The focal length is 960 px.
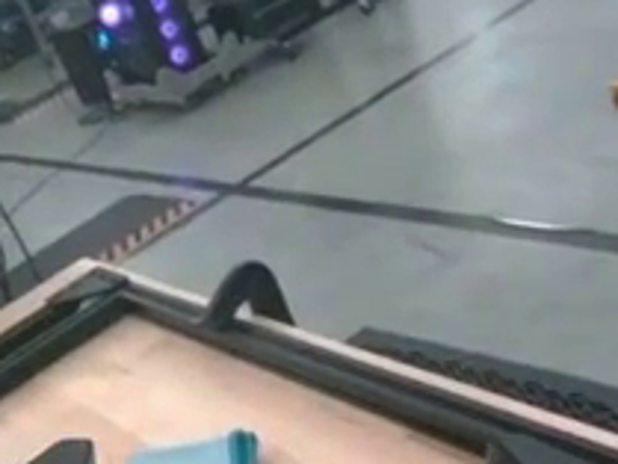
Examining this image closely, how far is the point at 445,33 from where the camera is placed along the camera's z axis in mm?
4475

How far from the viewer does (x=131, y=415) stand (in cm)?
66.4

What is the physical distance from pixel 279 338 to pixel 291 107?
368.7cm

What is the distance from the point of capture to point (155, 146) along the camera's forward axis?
179.47 inches

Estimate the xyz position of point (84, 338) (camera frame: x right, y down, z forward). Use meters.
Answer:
(-0.194, 0.092, 0.806)

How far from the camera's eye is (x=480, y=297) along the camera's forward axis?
7.969ft

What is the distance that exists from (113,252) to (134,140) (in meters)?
1.413

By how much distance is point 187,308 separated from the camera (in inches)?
29.86

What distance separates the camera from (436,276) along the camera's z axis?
8.506 feet

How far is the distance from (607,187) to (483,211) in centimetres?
33.5

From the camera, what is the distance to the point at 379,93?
13.455 feet

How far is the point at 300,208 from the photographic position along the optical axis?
3.319 metres

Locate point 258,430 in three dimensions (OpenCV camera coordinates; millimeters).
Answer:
(-33, 125, 598)

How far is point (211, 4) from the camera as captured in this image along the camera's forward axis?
5006mm

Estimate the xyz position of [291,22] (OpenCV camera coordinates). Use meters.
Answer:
(-0.111, -1.091, 5.149)
